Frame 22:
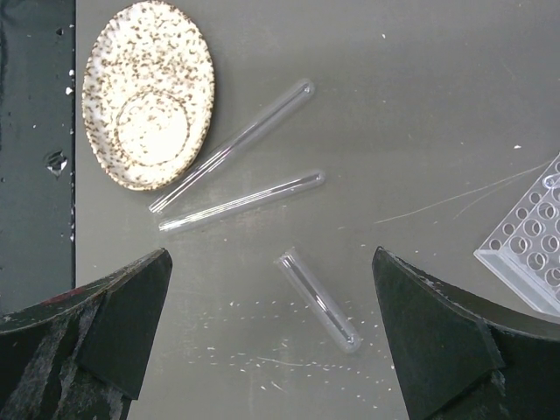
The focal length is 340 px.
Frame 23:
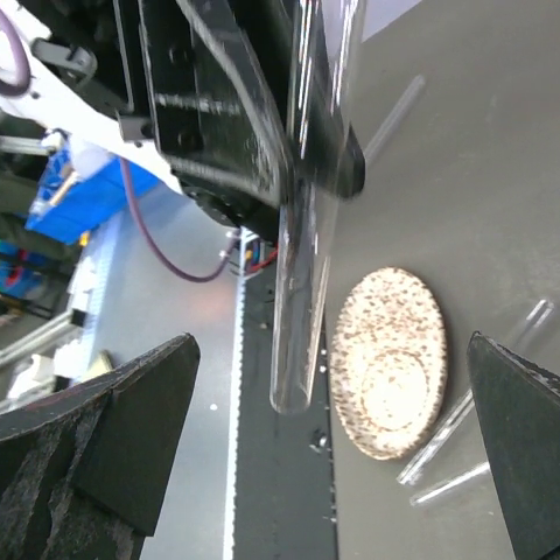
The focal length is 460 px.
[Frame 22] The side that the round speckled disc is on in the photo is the left.
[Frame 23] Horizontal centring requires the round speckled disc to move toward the left.
